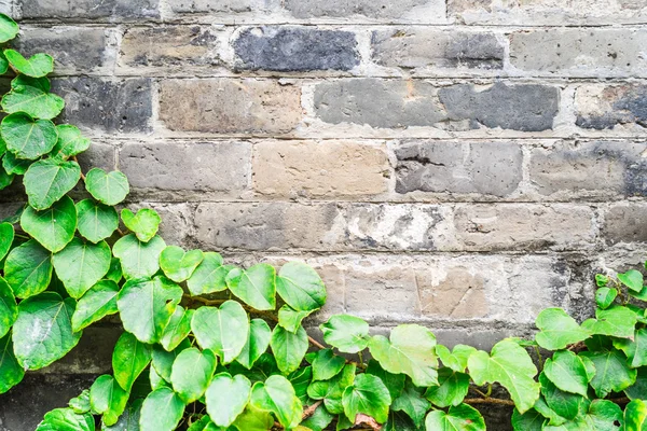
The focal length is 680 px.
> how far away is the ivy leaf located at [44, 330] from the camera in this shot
0.955 meters
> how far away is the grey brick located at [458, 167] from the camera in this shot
0.997 meters
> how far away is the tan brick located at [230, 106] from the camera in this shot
0.997 meters
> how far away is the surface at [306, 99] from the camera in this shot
0.997 meters
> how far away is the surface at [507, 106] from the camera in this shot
0.993 meters
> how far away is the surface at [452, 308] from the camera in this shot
1.003 meters
